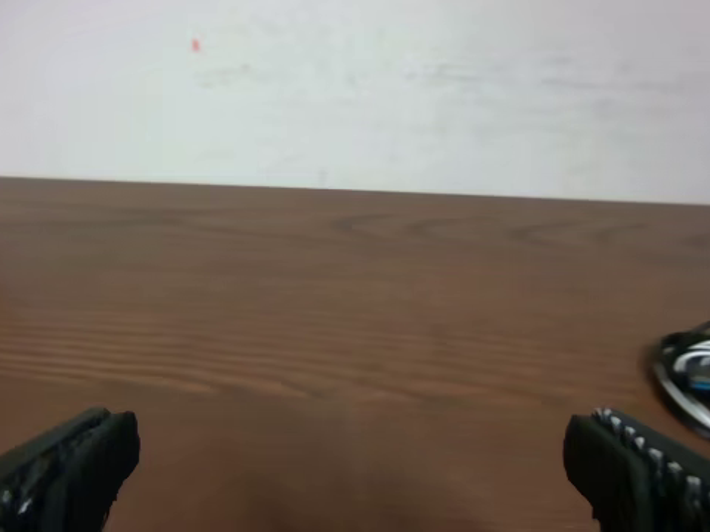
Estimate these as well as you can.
Given the spot at [376, 455] and the spot at [434, 107], return the one closer to the camera. the spot at [376, 455]
What distance is the spot at [487, 59] from the camera at? 53.3 centimetres
Tell me how far into the scene the spot at [48, 34] sits, measured from the camera. 53.6 centimetres
I'd like the distance from the camera to the spot at [669, 42]. 51.8 centimetres
please estimate depth for the spot at [207, 220] 53.3 centimetres
Depth estimate for the spot at [314, 215], please. 55.2 centimetres
What's the 3D distance the spot at [487, 59] to the spot at [207, 220]? 35.9 centimetres
